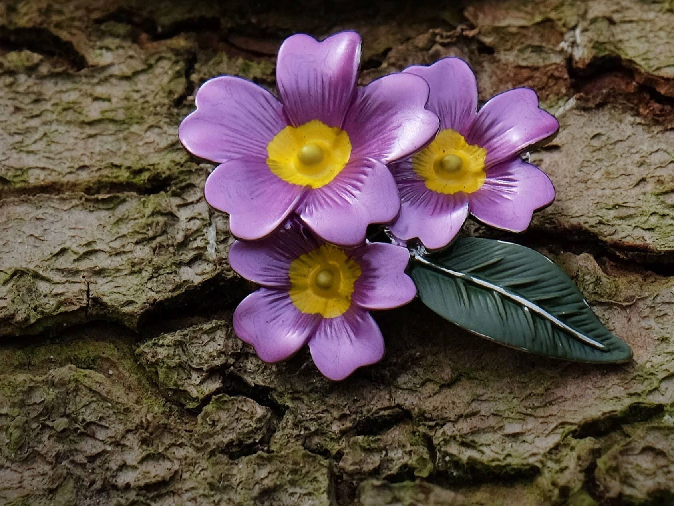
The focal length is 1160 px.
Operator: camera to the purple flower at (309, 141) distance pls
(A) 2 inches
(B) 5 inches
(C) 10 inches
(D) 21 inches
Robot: (B)
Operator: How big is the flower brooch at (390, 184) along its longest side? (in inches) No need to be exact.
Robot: 2 inches.
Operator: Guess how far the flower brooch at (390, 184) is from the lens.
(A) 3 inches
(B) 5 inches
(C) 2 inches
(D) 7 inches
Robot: (B)
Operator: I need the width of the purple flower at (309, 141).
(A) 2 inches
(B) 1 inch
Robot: (B)
